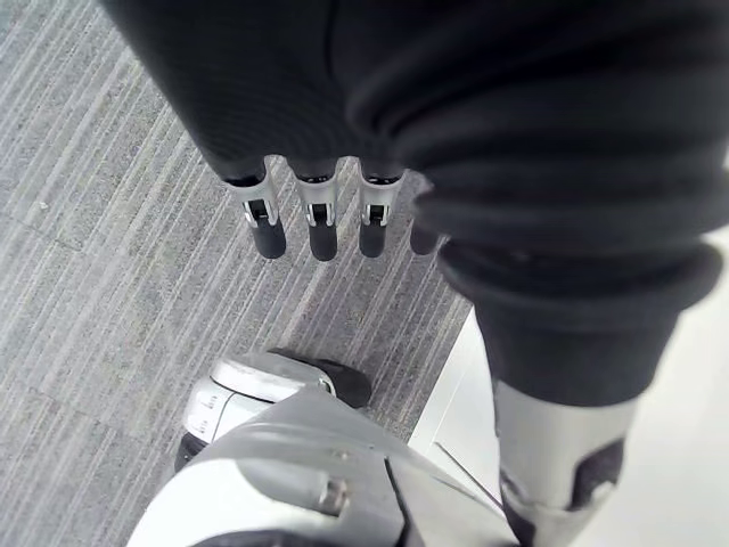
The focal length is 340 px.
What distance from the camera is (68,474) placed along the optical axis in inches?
20.25

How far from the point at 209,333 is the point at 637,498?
20.55 inches

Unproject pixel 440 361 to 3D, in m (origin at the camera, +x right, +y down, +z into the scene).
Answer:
(0.103, 0.124, 0.548)

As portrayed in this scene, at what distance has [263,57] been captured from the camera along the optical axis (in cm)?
6.2

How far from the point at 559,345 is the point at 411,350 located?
49.4 centimetres

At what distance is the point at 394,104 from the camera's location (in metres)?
0.063

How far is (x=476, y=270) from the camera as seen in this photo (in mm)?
65

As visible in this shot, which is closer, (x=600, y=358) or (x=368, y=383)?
(x=600, y=358)

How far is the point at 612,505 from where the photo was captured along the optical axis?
19.8cm

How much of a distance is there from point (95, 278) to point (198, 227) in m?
0.170

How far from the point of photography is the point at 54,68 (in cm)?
52.2

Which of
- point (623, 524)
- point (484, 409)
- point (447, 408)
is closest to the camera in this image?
point (623, 524)

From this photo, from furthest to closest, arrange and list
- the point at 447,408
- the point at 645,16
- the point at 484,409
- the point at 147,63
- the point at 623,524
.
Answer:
the point at 447,408 → the point at 484,409 → the point at 623,524 → the point at 147,63 → the point at 645,16

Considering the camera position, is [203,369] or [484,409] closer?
[484,409]

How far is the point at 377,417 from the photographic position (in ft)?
1.769

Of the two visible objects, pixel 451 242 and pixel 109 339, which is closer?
pixel 451 242

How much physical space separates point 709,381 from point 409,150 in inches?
8.91

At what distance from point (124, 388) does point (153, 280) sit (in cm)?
16.5

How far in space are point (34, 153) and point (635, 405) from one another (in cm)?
76.0

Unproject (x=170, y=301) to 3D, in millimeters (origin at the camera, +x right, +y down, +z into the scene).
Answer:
(-312, 27, 522)

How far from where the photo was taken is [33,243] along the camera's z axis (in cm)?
51.2

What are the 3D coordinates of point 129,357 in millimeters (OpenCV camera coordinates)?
(-370, 110, 516)

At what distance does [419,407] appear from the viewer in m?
0.545
